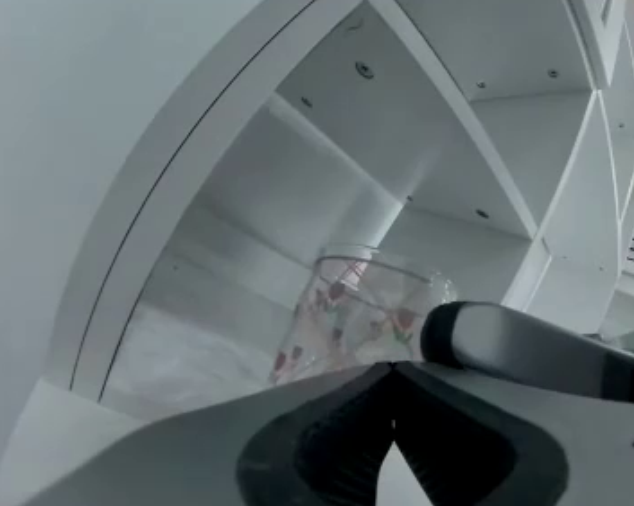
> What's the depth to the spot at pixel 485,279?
0.245 m
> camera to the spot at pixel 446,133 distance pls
0.167 m
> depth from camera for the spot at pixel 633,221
0.497 m
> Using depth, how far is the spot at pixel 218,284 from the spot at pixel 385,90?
0.283 m
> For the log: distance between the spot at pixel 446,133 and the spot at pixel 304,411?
0.187 m
